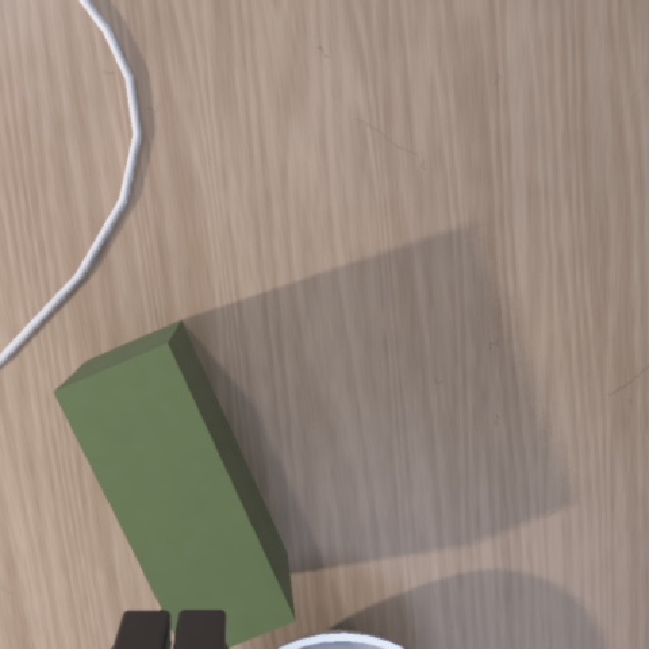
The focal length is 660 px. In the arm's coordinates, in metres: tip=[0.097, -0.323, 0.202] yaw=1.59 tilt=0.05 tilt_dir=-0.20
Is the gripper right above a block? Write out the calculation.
Block: at (180, 483)
Going straight down, the gripper lands at: (217, 376)
Gap right in the picture ≈ -0.010 m
Gap up in the picture ≈ -0.025 m
Picture right, in the arm's axes = (cos(yaw), sin(yaw)) = (cos(1.59), sin(1.59)) = (-0.019, 1.000)
Picture up, in the arm's axes = (-sin(yaw), cos(yaw)) = (-1.000, -0.019)
Move = gap right × picture right + gap up × picture up = -0.010 × (-0.019, 1.000) + (-0.025) × (-1.000, -0.019) = (0.025, -0.010) m
New position = tip + move = (0.097, -0.323) + (0.025, -0.010) = (0.122, -0.333) m
Distance to move = √(0.025² + (-0.010)²) = 0.027 m
Lined up (within 0.02 m)? 0.027 ≥ 0.02, so no
